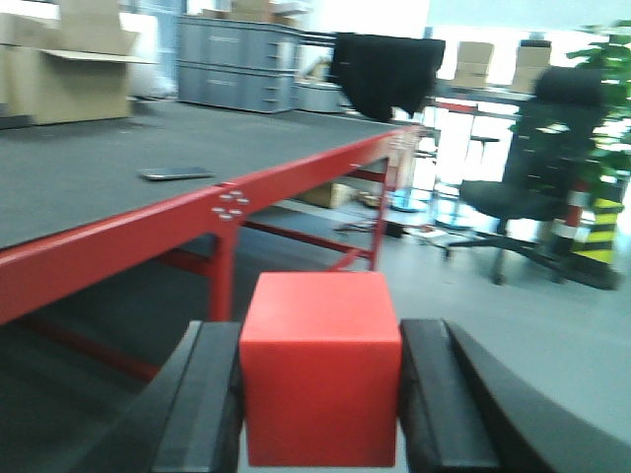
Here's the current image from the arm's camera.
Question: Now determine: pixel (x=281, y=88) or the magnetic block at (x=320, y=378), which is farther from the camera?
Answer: Pixel (x=281, y=88) is the farther one.

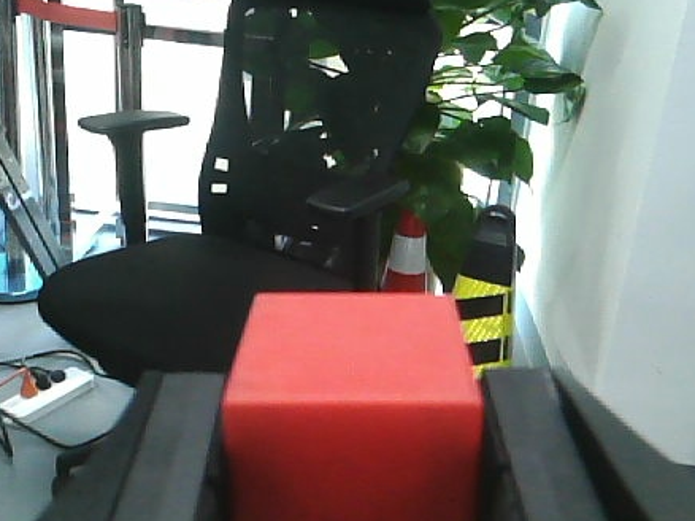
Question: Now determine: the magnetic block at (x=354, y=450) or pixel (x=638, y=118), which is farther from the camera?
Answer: Pixel (x=638, y=118) is the farther one.

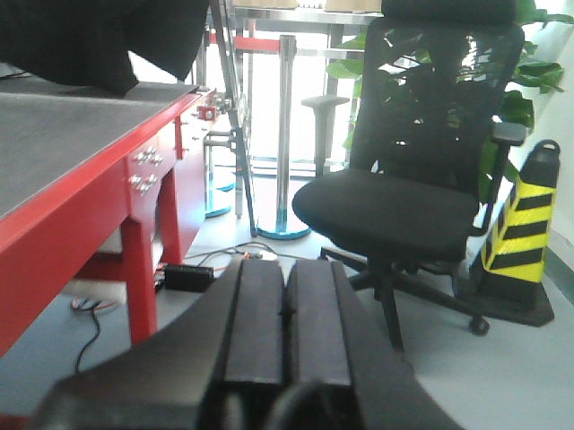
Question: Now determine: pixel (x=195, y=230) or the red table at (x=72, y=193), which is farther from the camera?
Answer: Pixel (x=195, y=230) is the farther one.

